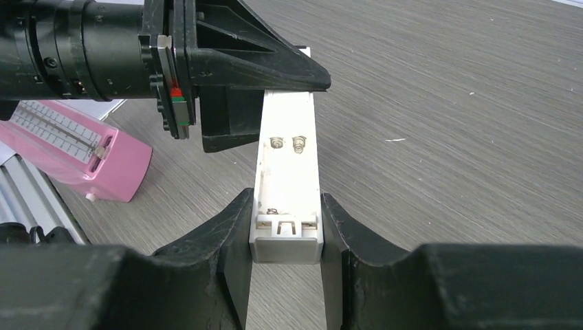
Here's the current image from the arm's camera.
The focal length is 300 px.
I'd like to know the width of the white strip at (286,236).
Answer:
about 3.0 cm
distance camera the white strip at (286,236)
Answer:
about 12.5 cm
